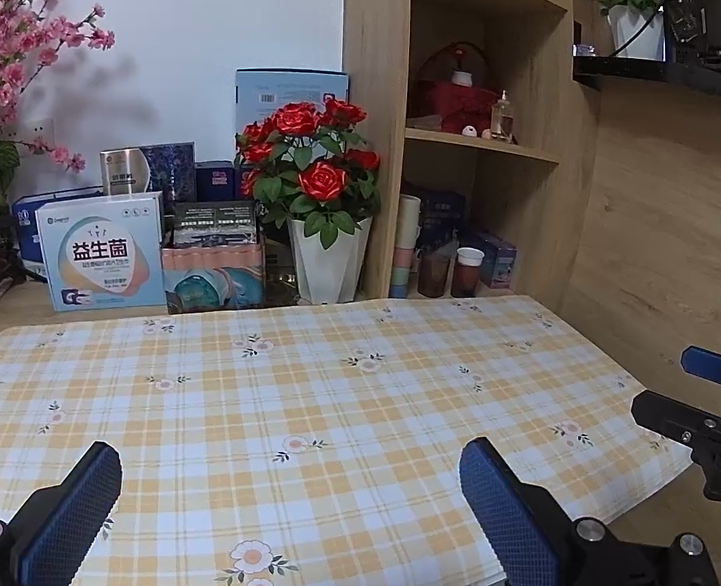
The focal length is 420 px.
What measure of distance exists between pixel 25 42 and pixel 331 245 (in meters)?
0.749

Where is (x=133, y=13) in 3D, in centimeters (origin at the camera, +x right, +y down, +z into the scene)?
(-52.7, -72.7, 77.4)

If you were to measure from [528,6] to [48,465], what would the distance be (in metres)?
1.255

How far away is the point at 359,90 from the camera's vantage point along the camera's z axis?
2.965 feet

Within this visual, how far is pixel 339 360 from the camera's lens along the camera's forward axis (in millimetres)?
664

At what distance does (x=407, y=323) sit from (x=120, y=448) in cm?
55.4

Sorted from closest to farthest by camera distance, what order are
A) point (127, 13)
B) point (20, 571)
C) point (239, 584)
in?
point (20, 571) → point (239, 584) → point (127, 13)

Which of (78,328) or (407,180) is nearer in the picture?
(78,328)

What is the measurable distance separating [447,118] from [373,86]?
23.4 cm

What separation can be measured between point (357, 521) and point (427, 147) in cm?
100.3

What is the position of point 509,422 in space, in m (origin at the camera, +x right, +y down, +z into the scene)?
(0.222, 0.181, 0.564)

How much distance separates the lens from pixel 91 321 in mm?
679

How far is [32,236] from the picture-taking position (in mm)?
819

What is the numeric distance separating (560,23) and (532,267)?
619 mm

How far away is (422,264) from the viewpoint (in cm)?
99.6

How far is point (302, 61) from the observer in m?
0.969

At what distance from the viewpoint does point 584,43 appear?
1.016 meters

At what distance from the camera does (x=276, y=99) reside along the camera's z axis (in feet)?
3.008

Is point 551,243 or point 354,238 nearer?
point 354,238

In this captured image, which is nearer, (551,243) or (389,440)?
(389,440)

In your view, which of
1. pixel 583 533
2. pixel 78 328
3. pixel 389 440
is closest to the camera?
pixel 583 533

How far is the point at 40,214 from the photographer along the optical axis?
2.171 feet

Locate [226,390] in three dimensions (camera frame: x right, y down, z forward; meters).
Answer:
(-0.186, 0.136, 0.559)
